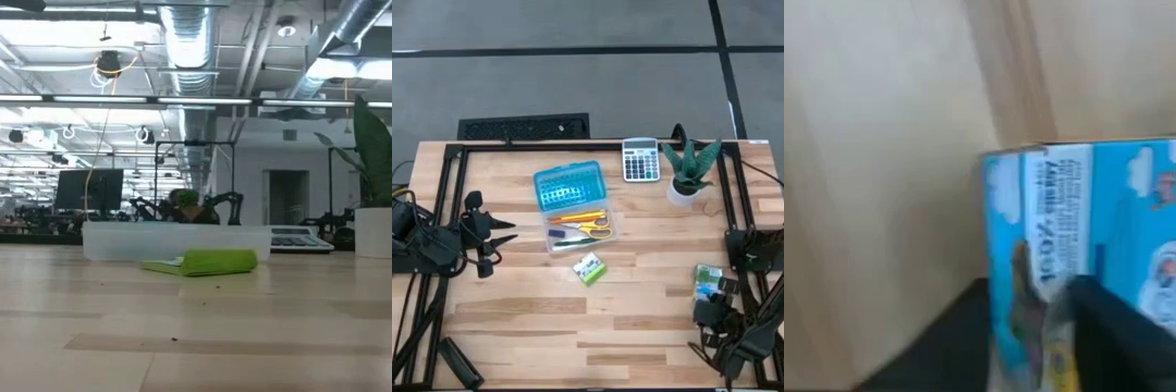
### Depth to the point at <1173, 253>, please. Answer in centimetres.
10.8

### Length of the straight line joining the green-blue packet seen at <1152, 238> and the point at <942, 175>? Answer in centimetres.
5.6

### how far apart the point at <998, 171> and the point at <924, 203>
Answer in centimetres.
3.7

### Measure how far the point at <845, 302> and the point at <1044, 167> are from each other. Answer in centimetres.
6.2

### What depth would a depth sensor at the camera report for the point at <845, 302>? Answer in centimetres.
11.6

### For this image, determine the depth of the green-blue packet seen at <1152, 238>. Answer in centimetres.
10.5

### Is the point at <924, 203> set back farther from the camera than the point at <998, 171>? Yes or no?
Yes.

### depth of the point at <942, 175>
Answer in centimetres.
12.4

